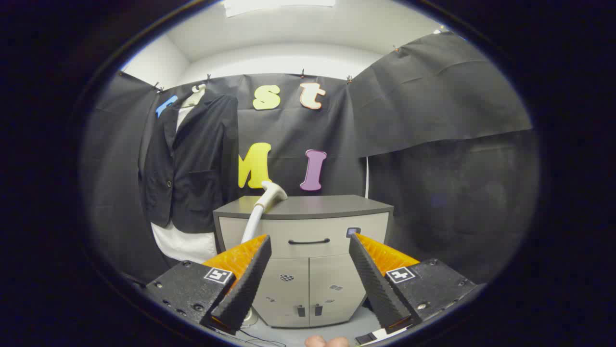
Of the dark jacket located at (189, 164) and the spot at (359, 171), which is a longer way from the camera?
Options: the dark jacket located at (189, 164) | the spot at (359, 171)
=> the spot at (359, 171)
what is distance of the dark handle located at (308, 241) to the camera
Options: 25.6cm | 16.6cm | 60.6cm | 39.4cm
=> 39.4cm
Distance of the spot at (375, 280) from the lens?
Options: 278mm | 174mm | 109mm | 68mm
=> 68mm
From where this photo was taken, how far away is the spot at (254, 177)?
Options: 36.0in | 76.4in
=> 36.0in
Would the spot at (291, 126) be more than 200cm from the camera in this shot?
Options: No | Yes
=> No
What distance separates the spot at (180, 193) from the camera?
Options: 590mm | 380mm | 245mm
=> 380mm
